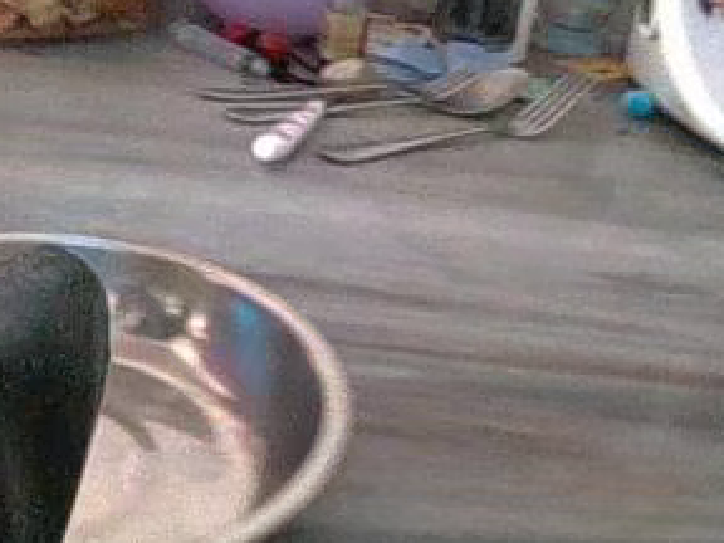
How far does the camera sit from the surface at (318, 441), in cm? Digits only.
21.7
I want to know how far the surface at (137, 272) is from the camera. (Unit: cm) Digits only.
27.6
Distance of the surface at (287, 365) from the lens, in cm? Digits only.
25.4
Between the surface at (267, 81) and the surface at (235, 506), which is at greater depth?
surface at (267, 81)
How far does the camera sit from the surface at (207, 152), in cm? Digits only.
44.8
